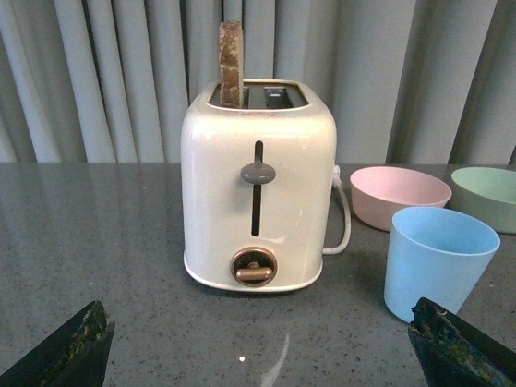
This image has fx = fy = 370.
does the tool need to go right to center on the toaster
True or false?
true
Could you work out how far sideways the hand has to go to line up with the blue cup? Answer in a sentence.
Taken left-right from the claw, the blue cup is located 15 centimeters right.
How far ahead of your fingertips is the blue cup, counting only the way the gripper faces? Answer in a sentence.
Moving straight along its axis, the tool tip reaches the level of the blue cup after 14 centimeters.
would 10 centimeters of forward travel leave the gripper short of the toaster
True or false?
true
